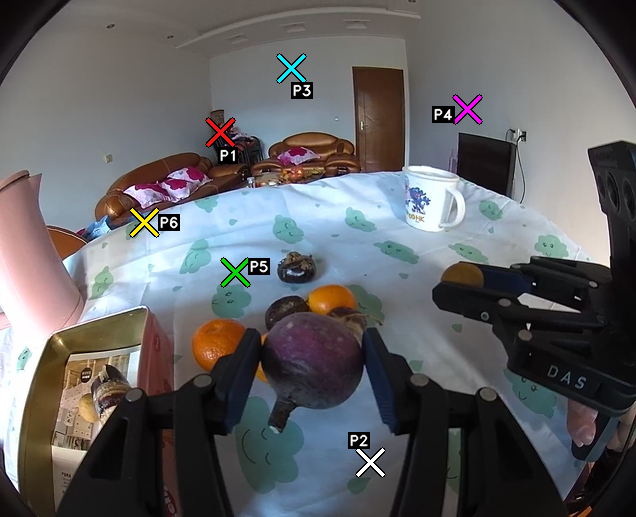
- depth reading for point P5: 29.4cm
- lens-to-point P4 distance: 176.9cm
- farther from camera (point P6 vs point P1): point P1
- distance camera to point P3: 309.1cm
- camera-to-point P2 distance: 11.0cm
